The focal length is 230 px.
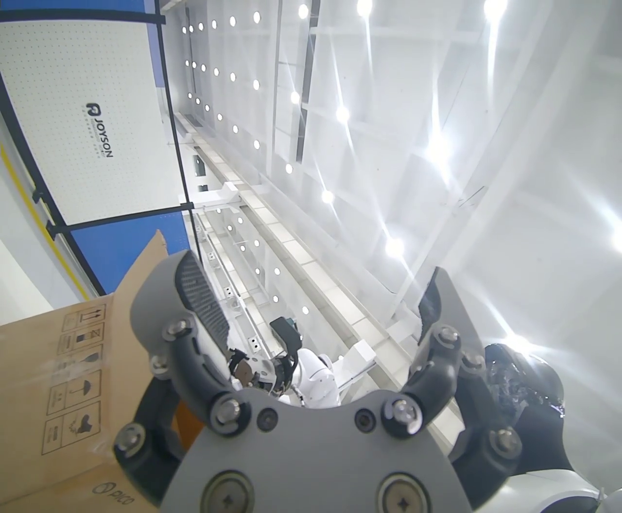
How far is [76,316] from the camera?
0.927 feet

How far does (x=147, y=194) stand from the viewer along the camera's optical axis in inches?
82.46

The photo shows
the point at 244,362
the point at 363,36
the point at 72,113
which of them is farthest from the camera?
the point at 363,36

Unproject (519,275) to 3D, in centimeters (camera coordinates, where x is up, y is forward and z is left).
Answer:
(-40.5, 474.2, -427.5)

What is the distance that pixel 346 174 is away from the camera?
7.41 metres

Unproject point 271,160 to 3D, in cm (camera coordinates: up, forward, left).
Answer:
(394.0, 946.9, 189.6)

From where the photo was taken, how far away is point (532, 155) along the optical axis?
3682 millimetres

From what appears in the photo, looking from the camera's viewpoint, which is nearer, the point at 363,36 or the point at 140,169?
the point at 140,169

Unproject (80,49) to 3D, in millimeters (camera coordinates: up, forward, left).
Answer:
(1400, 1366, 1610)

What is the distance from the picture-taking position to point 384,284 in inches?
304.46

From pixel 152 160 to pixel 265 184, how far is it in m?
8.57

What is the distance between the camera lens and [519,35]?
308.4 centimetres

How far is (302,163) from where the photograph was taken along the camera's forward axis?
8.56 meters

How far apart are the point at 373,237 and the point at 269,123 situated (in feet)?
19.37

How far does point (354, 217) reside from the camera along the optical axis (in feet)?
25.41

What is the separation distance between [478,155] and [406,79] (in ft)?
7.56

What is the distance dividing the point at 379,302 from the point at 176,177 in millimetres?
6866

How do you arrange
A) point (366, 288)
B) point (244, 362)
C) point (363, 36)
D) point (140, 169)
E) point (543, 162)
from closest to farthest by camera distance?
point (244, 362)
point (140, 169)
point (543, 162)
point (363, 36)
point (366, 288)

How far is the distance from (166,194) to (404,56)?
18.117ft

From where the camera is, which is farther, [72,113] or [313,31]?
[313,31]

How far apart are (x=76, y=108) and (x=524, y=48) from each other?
5.58 meters

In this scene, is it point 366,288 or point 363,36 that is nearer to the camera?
point 363,36

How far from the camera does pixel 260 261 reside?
30.910ft
